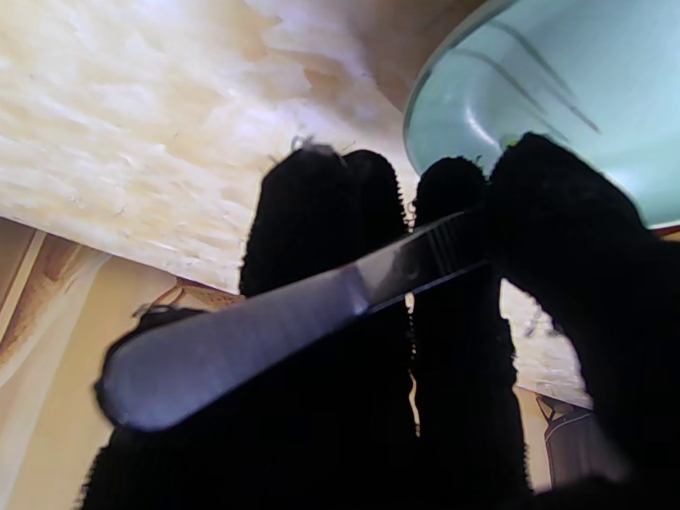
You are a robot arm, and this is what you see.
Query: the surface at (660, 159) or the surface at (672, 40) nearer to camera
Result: The surface at (672, 40).
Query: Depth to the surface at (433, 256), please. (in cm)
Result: 8.5 cm.
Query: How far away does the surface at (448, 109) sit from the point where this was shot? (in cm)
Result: 11.5 cm.
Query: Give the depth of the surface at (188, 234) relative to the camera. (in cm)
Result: 29.3 cm.
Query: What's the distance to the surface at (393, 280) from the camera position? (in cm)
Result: 8.0 cm.
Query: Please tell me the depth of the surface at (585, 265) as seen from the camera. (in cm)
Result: 6.2 cm.
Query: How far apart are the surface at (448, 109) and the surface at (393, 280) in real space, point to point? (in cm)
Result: 5.9 cm.
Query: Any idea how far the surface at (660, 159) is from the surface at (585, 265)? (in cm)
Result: 8.8 cm.
